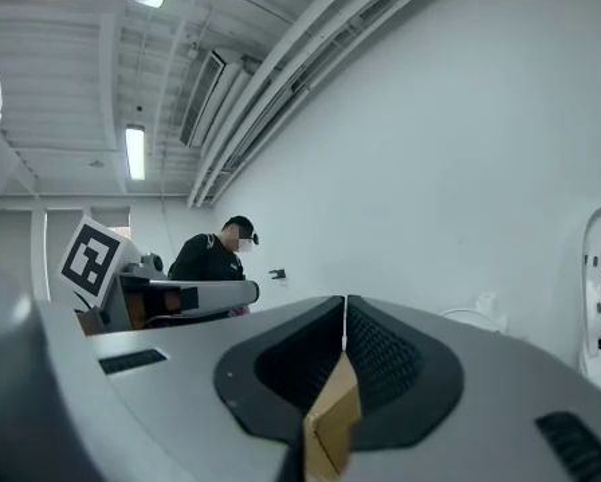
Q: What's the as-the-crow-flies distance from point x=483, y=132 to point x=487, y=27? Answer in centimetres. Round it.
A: 64cm.
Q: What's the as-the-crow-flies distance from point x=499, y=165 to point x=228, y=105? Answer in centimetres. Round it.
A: 207cm.
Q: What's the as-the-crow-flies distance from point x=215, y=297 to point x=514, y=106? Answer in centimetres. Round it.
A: 123cm.
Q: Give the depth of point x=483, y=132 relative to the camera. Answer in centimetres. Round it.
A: 61cm.
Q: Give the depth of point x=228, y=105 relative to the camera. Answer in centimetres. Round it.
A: 159cm.
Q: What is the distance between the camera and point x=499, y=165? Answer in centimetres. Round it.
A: 59cm.
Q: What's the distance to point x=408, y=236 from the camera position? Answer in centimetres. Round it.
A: 105cm.
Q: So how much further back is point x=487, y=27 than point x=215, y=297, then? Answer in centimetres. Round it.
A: 19cm.
